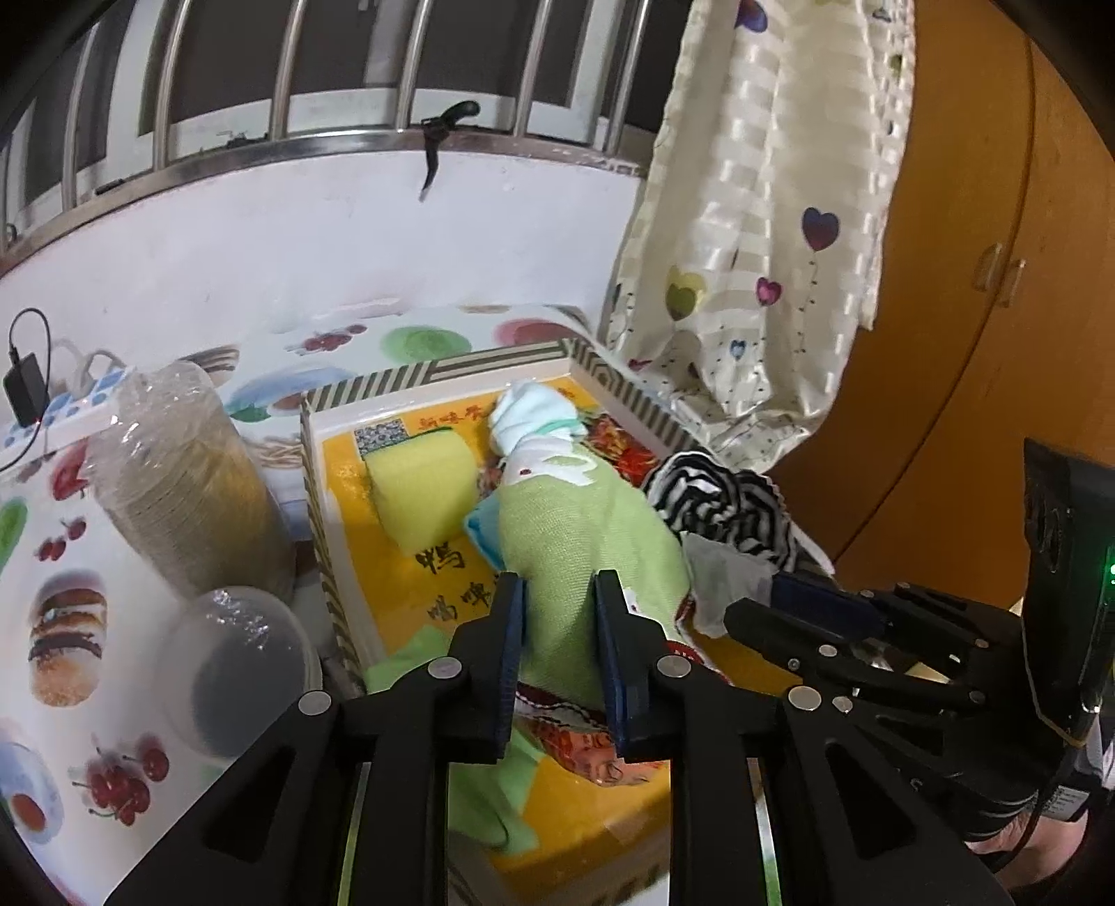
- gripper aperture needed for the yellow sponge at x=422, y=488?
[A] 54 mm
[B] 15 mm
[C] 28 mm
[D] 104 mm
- A
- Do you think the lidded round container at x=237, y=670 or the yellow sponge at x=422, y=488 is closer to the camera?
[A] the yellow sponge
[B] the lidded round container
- B
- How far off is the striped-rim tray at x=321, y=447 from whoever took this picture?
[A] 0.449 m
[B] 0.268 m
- B
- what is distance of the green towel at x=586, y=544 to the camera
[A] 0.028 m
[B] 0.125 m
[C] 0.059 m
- B
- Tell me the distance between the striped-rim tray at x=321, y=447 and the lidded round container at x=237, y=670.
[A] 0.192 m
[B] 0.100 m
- A
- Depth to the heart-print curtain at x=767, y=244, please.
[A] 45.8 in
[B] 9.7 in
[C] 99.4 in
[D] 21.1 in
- D
